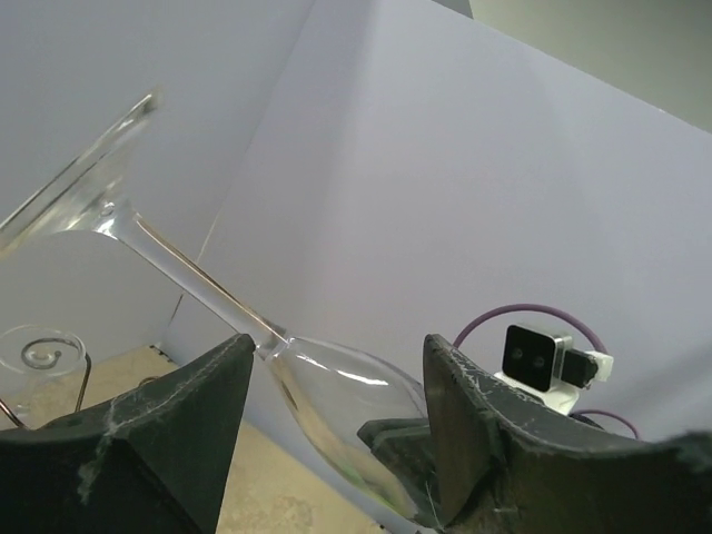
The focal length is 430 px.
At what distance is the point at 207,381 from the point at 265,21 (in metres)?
0.81

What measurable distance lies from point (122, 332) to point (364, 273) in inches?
20.89

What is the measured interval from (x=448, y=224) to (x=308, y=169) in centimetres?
30.5

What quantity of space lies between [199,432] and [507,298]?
74.3 cm

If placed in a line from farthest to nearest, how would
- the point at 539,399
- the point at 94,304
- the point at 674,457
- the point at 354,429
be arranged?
1. the point at 94,304
2. the point at 539,399
3. the point at 354,429
4. the point at 674,457

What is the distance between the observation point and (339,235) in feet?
2.88

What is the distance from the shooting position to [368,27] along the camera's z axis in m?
0.80

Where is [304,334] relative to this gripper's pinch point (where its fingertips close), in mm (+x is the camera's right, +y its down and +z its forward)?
(-116, 112, 790)

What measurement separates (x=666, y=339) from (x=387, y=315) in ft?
1.57

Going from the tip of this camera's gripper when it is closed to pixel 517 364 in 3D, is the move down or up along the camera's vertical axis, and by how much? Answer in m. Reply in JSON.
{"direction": "down", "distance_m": 0.043}

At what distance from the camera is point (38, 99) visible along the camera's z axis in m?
0.51

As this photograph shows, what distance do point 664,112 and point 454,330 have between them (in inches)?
19.26

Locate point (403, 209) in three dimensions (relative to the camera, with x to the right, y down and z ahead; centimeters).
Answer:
(7.9, -11.6, 82.4)

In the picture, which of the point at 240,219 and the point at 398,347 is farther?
the point at 240,219

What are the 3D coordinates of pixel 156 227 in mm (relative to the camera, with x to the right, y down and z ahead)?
(-390, -82, 817)

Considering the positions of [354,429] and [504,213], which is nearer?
[354,429]

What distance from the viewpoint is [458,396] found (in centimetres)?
9.7

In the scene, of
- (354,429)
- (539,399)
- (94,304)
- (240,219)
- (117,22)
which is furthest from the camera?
(240,219)

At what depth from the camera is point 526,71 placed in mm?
716

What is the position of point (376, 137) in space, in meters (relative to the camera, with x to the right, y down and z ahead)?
(0.029, -0.253, 0.822)

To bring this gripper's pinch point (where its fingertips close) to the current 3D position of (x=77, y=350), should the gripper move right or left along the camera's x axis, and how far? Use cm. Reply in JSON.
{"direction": "left", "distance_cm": 27.6}

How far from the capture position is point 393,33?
2.579 feet

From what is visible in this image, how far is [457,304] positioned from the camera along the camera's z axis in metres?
0.81

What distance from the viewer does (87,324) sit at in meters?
0.80

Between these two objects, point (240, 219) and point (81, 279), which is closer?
point (81, 279)

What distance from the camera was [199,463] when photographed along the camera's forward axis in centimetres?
10.0

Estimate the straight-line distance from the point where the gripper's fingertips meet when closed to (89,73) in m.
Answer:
0.59
